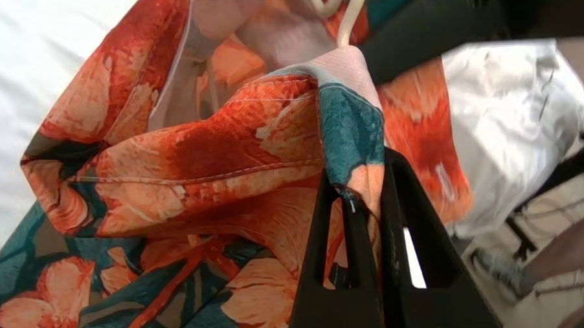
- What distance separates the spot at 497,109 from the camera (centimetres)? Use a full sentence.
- From the viewpoint of this photo, the spot at 497,109 is 98.7 centimetres away.
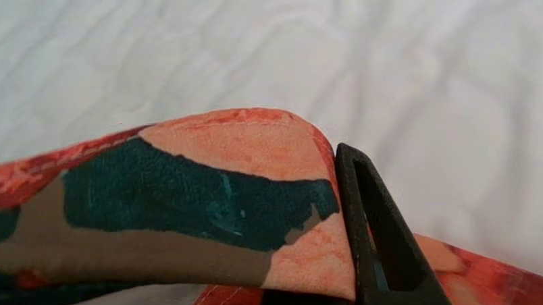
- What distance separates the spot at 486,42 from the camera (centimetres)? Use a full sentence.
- From the viewpoint of this photo, the spot at 486,42 is 24.2 centimetres away.
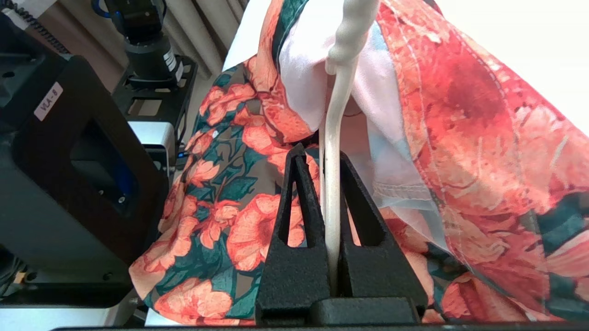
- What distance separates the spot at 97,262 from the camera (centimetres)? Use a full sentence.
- From the viewpoint of this photo, the spot at 97,262 is 36.4 centimetres away.
